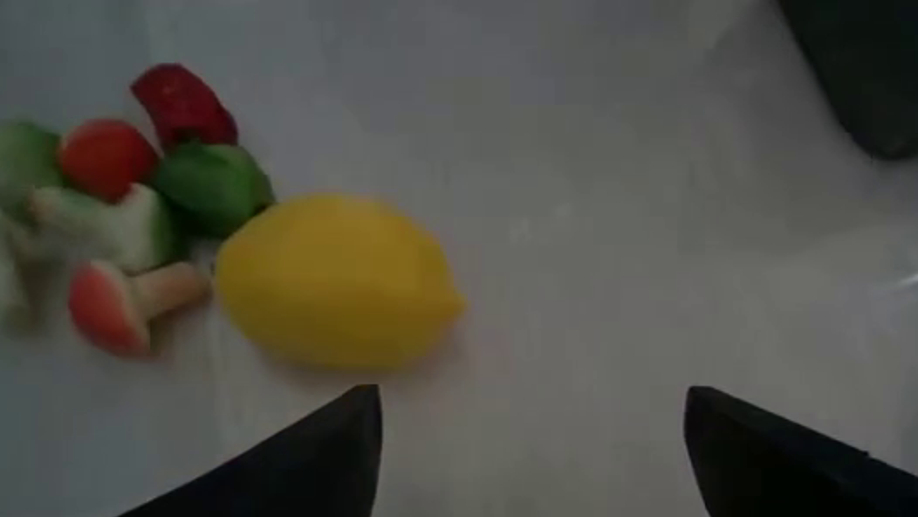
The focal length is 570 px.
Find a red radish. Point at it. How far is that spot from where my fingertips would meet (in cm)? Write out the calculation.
Where the fingertips would meet: pixel (540, 407), depth: about 10.9 cm
Red radish: pixel (107, 156), depth: about 17.5 cm
Forward = object depth - fingertip depth = 17.5 - 10.9 = 6.6 cm
Right of the fingertips: about -12.9 cm
Down from the fingertips: about -6.7 cm
Straight-line distance = sqrt(forward^2 + right^2 + down^2) = sqrt(6.6^2 + (-12.9)^2 + (-6.7)^2) = 16.0 cm
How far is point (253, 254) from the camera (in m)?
0.150
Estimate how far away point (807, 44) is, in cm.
26.4
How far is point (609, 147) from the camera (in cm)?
23.0
